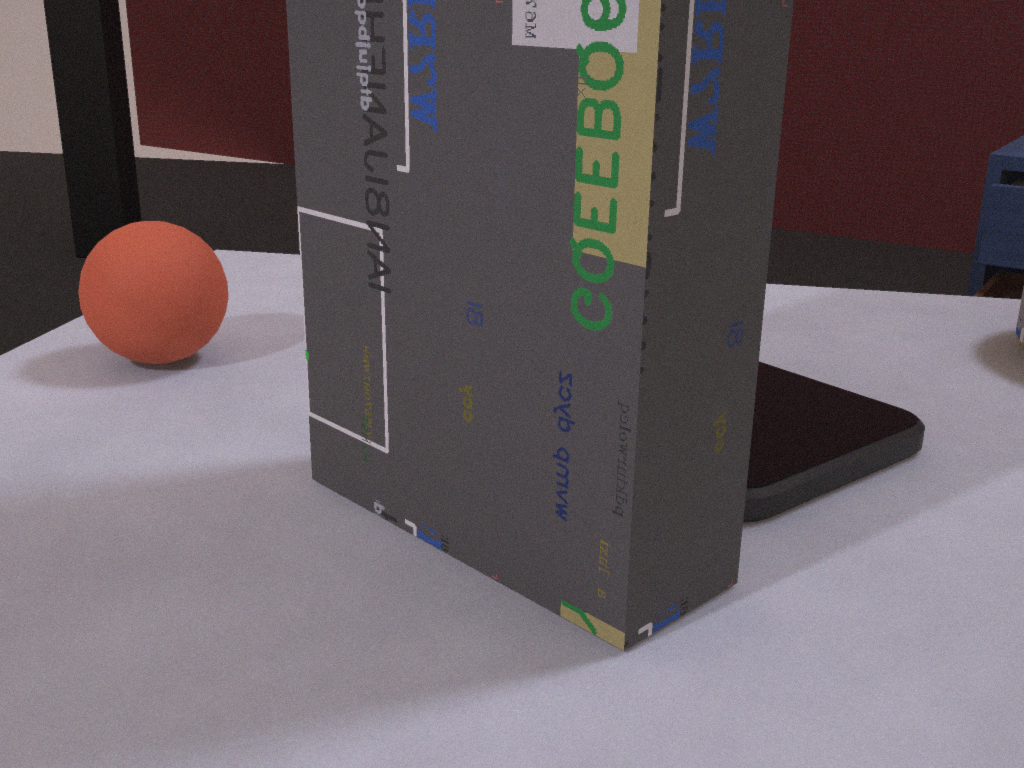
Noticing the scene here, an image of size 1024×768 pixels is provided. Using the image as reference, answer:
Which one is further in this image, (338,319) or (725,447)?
(338,319)

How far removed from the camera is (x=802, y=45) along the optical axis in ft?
11.149

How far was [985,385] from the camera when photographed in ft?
1.057

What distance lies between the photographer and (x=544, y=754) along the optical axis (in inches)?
6.47

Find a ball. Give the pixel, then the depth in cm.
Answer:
(153,292), 30.6 cm

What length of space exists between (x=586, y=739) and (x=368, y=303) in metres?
0.098

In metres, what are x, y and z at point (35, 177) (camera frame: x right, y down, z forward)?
(-1.913, -0.829, 4.347)

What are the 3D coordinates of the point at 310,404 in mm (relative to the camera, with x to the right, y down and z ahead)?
(-46, 5, 246)

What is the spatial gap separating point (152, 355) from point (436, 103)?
0.161 metres

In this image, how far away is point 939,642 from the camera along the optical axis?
19.4cm

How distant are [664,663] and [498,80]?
10.3cm

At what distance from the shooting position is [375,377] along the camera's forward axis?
225mm

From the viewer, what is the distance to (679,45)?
157 millimetres

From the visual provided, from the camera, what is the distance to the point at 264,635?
0.634 ft

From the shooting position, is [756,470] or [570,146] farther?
[756,470]

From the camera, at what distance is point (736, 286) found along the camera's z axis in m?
0.184

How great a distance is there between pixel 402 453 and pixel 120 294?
0.414 feet
